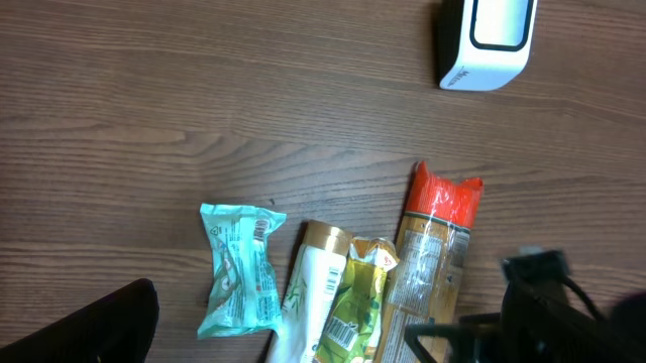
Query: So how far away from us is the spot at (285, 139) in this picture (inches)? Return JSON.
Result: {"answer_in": 14.3}
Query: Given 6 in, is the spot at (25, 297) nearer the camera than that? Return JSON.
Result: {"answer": false}
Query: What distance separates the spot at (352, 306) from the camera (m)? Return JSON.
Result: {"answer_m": 0.311}
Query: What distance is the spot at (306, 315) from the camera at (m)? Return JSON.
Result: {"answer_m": 0.298}
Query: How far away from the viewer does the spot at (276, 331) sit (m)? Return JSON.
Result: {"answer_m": 0.301}
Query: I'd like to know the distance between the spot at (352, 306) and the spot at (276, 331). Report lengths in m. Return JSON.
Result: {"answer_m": 0.075}
